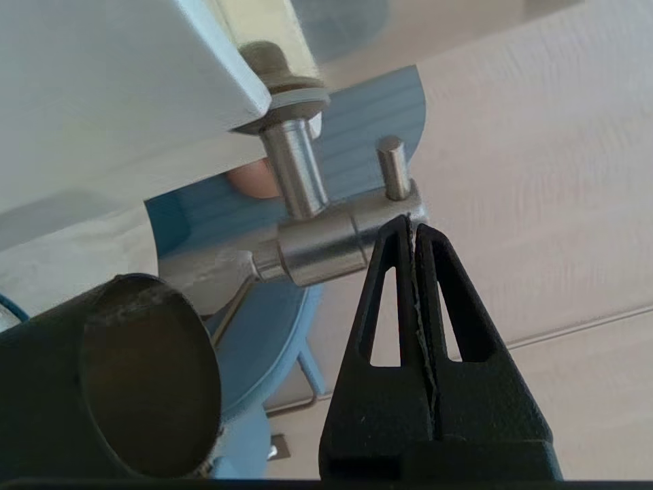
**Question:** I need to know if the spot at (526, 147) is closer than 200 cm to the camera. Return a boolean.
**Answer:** True

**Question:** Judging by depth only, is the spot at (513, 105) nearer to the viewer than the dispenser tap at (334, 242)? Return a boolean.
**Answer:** False

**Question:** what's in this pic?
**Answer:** A wrist-camera view of black gripper fingers next to a silver metal tap fitting, with a dark hollow cylinder, a blue chair-like object and a pale floor around it.

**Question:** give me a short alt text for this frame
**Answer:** A black gripper closed beside a small metal tap, with a dark open cylinder to the left.

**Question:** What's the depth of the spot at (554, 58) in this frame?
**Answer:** 98.5 cm.

